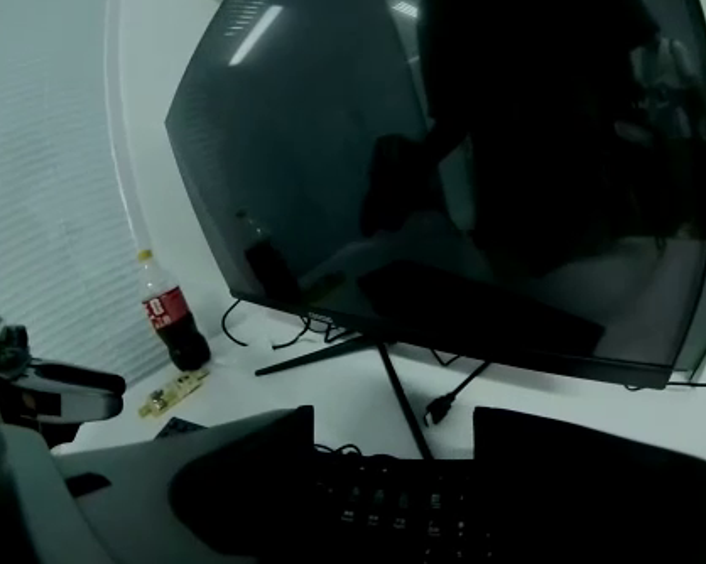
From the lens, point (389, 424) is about 10 in away.
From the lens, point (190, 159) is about 14 in away.
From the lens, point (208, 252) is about 25 in away.
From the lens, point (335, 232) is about 8 in away.
